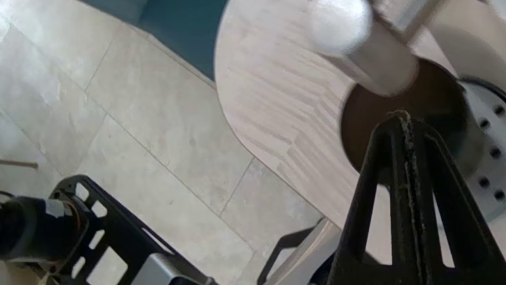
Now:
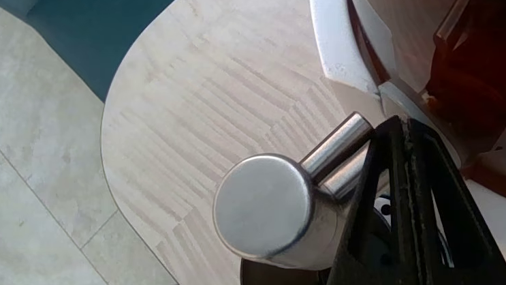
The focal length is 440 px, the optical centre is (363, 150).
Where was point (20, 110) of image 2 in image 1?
[149, 109]
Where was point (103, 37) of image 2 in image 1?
[200, 24]
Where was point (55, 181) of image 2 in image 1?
[188, 162]
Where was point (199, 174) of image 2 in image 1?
[299, 103]
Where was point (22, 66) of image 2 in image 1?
[142, 71]
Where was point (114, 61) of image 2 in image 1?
[213, 41]
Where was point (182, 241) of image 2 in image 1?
[296, 160]
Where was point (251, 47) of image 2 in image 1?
out of view
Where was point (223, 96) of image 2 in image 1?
[305, 34]
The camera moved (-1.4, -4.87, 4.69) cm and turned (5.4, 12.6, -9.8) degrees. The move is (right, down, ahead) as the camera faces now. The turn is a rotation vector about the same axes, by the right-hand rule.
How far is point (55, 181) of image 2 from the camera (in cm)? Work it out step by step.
Match in image 1: (188, 162)
Lens distortion: small
Without the rotation = (188, 162) rotated by (-5.4, -12.6, 9.8) degrees = (59, 165)
Disparity in y = 165 - 181 = -16 px
Pixels from centre = 165 - 150 = 15 px
Depth = (focal length * move down - pixels from centre * move ahead) / disparity = (440 * (-4.87) - 15 * 4.69) / (-16) = (-2142.8 - 70.35) / (-16) = -2213.15 / (-16) = 138.3 cm
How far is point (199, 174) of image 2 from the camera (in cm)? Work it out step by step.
Match in image 1: (299, 103)
Lens distortion: small
Without the rotation = (299, 103) rotated by (-5.4, -12.6, 9.8) degrees = (202, 124)
Disparity in y = 124 - 174 = -50 px
Pixels from centre = 124 - 150 = -26 px
Depth = (focal length * move down - pixels from centre * move ahead) / disparity = (440 * (-4.87) - (-26) * 4.69) / (-50) = (-2142.8 - (-121.94)) / (-50) = -2020.86 / (-50) = 40.4 cm
